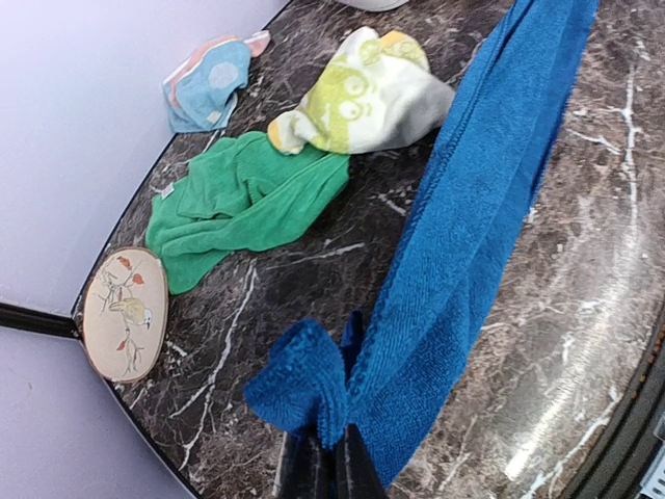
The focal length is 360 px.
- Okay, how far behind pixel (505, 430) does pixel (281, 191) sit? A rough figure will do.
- 105 mm
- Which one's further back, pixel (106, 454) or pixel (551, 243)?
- pixel (106, 454)
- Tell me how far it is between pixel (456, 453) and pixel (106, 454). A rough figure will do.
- 432 mm
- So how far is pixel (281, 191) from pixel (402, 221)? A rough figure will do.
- 134 mm
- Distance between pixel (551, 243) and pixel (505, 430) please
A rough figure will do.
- 189 mm
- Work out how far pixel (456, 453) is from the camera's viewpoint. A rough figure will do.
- 284 mm
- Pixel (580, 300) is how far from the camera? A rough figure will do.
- 284 mm
